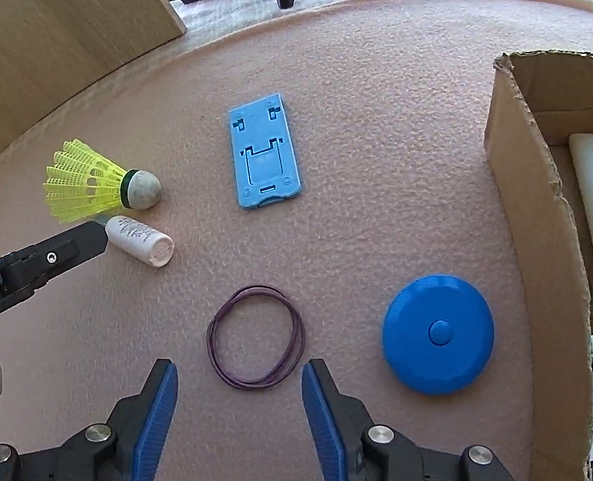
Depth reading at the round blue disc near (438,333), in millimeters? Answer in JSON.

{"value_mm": 129}

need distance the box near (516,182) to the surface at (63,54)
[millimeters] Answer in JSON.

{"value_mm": 438}

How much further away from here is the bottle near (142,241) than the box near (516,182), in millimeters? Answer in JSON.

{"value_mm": 63}

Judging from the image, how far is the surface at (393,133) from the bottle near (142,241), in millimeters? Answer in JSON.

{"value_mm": 158}

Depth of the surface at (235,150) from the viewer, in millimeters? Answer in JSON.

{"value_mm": 206}

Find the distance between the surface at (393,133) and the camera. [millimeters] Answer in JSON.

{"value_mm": 184}

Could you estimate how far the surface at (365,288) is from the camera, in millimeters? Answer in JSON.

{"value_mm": 159}

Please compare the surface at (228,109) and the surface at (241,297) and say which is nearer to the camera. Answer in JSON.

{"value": "surface at (241,297)"}

